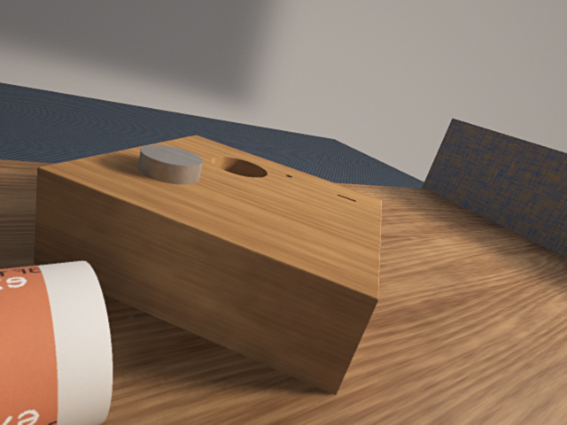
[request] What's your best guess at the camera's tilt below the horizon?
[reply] 21 degrees
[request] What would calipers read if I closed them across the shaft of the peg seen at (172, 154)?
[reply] 4 centimeters
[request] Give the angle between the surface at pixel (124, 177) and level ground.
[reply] 0 degrees
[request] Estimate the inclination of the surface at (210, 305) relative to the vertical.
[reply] 0 degrees
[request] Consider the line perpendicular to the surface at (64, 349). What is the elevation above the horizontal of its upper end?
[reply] 40 degrees
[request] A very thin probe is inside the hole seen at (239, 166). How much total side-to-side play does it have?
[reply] 5 centimeters
